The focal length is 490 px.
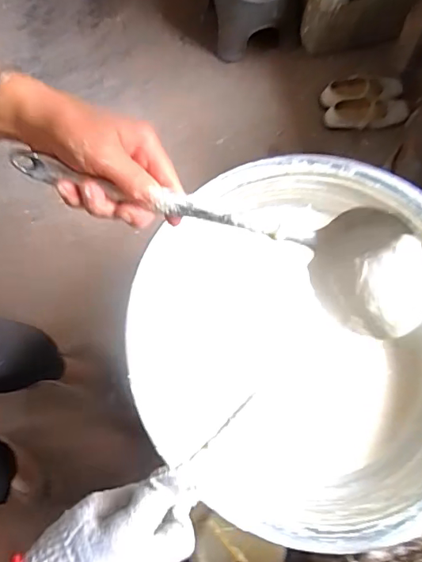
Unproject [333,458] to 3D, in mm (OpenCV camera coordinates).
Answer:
(180, 258, 799)

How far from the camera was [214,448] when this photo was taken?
27.50 inches

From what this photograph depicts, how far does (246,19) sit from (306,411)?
3.861ft

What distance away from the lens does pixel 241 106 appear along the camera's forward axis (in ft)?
5.027

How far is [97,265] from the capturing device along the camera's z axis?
132.8 centimetres

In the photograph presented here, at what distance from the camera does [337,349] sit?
2.815 feet

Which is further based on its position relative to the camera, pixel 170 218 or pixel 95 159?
pixel 170 218

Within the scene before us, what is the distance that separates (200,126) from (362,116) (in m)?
0.501

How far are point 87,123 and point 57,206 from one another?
1118mm

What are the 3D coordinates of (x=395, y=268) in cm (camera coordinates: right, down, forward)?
(12.9, -1.4, 36.1)

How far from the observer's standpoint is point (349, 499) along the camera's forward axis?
0.733 m

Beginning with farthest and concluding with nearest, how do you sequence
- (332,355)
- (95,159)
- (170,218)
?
(332,355), (170,218), (95,159)

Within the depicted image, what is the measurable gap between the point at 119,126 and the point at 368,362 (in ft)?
2.147

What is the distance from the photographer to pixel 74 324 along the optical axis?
1.282 meters

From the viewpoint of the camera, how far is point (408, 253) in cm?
36.3

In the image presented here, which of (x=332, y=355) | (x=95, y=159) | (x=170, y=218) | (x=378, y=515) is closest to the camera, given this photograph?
(x=95, y=159)

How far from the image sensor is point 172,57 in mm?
1569

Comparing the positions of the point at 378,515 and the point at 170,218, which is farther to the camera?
the point at 378,515

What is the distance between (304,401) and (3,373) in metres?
0.500

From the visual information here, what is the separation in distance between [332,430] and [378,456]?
2.89 inches

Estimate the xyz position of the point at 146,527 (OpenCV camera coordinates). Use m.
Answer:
(-0.053, 0.183, 0.398)

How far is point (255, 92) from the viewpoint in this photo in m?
1.538
